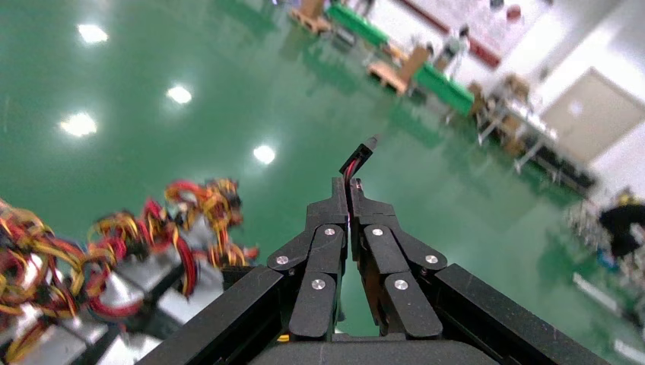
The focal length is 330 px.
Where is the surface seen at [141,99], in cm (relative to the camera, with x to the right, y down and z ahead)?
(-114.5, -54.5, 206.7)

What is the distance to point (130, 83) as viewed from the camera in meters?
2.126

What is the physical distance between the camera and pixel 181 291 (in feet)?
1.575

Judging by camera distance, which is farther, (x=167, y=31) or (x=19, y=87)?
(x=167, y=31)

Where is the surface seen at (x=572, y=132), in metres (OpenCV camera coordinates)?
(3.936, -0.849, 5.219)

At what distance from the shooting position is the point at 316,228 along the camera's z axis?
121mm

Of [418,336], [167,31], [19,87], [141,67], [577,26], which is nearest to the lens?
[418,336]

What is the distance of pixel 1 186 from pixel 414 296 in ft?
5.867

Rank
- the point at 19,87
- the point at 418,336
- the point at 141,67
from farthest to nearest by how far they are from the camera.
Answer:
the point at 141,67
the point at 19,87
the point at 418,336

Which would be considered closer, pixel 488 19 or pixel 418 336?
pixel 418 336

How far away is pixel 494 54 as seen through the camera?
510.7 centimetres

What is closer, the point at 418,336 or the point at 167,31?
the point at 418,336

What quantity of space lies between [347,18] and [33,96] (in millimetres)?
3910

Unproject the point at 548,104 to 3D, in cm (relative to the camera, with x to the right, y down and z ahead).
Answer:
(353.2, -128.6, 517.8)

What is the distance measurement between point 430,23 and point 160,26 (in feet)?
12.745

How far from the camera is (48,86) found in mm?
1793

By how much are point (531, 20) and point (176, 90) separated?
506.0 centimetres

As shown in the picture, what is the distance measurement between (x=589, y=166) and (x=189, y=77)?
5.936 meters

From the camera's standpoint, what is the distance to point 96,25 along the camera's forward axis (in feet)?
7.925

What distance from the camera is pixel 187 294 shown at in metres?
0.480

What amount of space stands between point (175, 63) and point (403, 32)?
12.529ft

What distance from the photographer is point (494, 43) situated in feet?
16.587

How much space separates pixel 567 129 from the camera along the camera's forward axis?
205.80 inches
